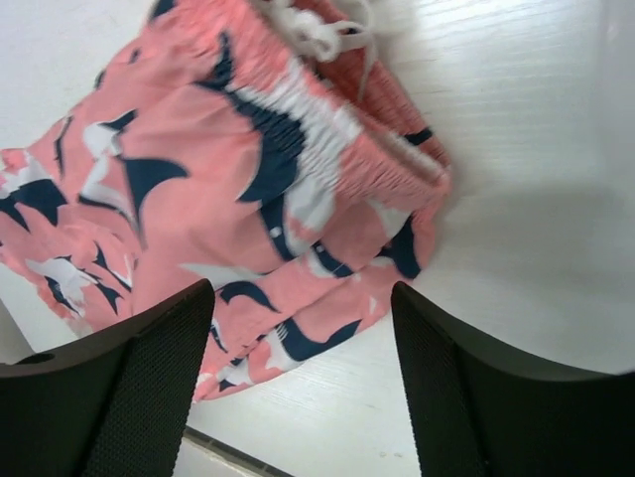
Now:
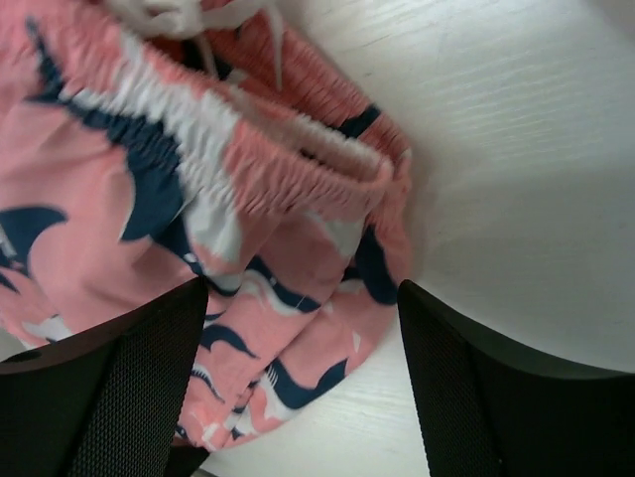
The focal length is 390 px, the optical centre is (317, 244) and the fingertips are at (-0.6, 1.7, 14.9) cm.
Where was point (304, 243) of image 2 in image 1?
[357, 222]
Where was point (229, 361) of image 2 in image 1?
[248, 313]
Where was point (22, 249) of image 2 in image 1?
[141, 191]
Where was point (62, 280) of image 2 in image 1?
[168, 221]
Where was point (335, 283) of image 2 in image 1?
[370, 257]
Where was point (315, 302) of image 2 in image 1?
[350, 270]
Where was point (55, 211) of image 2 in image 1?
[180, 167]
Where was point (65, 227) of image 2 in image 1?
[186, 181]
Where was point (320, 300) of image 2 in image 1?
[355, 269]
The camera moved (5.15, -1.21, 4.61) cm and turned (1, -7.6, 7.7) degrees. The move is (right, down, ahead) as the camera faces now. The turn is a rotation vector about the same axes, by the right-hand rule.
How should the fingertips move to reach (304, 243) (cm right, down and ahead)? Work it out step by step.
Match in image 1: (357, 222)
Lens distortion: small
Without the rotation = (357, 222) rotated by (-1, 7.6, -7.7) degrees = (407, 220)
Shift in x = 407 − 304 = 103 px
Pixels from centre = 407 − 317 = 90 px
Depth = (focal length × move right − pixels from centre × move ahead) / shift = (390 × 5.15 − 90 × 4.61) / 103 = (2008.5 − 414.9) / 103 = 1593.6 / 103 = 15.5 cm
Right of the camera = (x − centre x) × depth / focal length = (304 − 317) × 15.5 / 390 = -0.5 cm
Down from the camera = (y − centre y) × depth / focal length = (243 − 244) × 15.5 / 390 = 0.0 cm
Offset = (right, down, depth) − fingertips = (-0.5, 0.0, 15.5) − (-0.6, 1.7, 14.9) = (0.1, -1.7, 0.6) cm
If I closed now, would that point be between the fingertips? no
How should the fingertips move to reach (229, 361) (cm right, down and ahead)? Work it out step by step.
Match in image 1: (248, 313)
Lens distortion: small
Without the rotation = (248, 313) rotated by (-1, 7.6, -7.7) degrees = (310, 324)
Shift in x = 310 − 229 = 81 px
Pixels from centre = 310 − 317 = -7 px
Depth = (focal length × move right − pixels from centre × move ahead) / shift = (390 × 5.15 − (-7) × 4.61) / 81 = (2008.5 − (-32.27)) / 81 = 2040.77 / 81 = 25.2 cm
Right of the camera = (x − centre x) × depth / focal length = (229 − 317) × 25.2 / 390 = -5.7 cm
Down from the camera = (y − centre y) × depth / focal length = (361 − 244) × 25.2 / 390 = 7.6 cm
Offset = (right, down, depth) − fingertips = (-5.7, 7.6, 25.2) − (-0.6, 1.7, 14.9) = (-5.1, 5.9, 10.3) cm
If I closed now, would that point be between the fingertips? no
